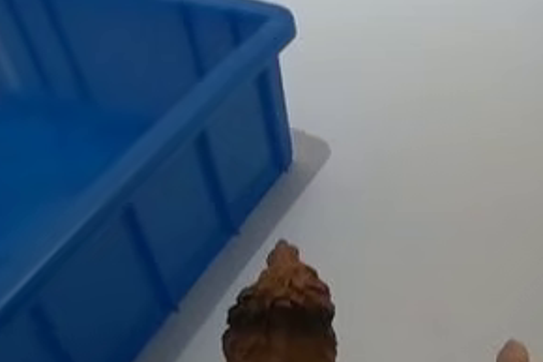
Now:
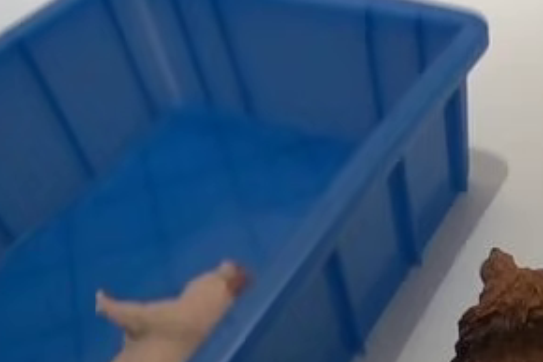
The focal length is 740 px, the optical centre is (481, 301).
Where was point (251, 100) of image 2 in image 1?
[86, 86]
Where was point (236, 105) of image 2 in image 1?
[72, 91]
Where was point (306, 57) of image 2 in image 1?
[133, 45]
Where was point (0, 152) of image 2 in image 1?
out of view
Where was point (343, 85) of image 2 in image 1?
[171, 72]
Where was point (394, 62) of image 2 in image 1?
[214, 51]
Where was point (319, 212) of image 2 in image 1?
[113, 177]
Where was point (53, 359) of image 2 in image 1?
out of view
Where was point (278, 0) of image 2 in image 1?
out of view
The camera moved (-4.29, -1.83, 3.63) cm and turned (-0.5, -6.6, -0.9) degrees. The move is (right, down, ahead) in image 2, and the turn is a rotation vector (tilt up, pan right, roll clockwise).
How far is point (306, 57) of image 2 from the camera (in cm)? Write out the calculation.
Match in image 1: (133, 45)
Lens distortion: small
Without the rotation = (133, 45) rotated by (0.5, 6.6, 0.9) degrees = (235, 45)
Shift in x = 235 − 306 = -71 px
Pixels from centre = 235 − 481 = -246 px
Depth = (focal length × move right − pixels from centre × move ahead) / shift = (740 × (-4.29) − (-246) × 3.63) / (-71) = (-3174.6 − (-892.98)) / (-71) = -2281.62 / (-71) = 32.1 cm
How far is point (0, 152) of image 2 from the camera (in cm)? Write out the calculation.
Match in image 1: out of view, so can't triangulate
Depth ≈ 28.2 cm
